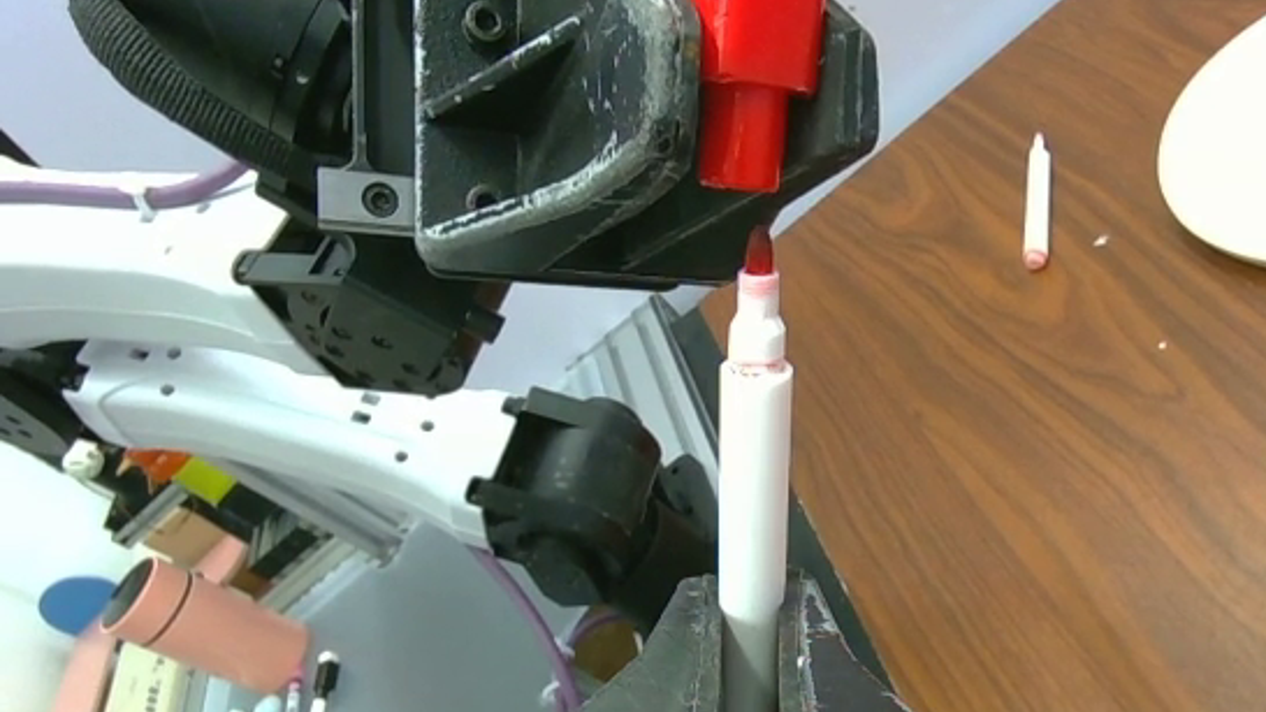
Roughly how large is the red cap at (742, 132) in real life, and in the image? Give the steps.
Real size ≈ 1.0 cm
Edges: (738, 188), (747, 84)
Size in the image = sqrt((747 - 738)^2 + (188 - 84)^2) = 104 px
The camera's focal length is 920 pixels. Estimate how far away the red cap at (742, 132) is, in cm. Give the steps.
Depth = focal length * real size / size in the image = 920 * 1.0 / 104 = 8.8 cm
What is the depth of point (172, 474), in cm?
100.2
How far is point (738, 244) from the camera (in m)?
0.142
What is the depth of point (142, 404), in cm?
40.4
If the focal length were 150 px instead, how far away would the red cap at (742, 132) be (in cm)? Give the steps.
Depth = focal length * real size / size in the image = 150 * 1.0 / 104 = 1.4 cm
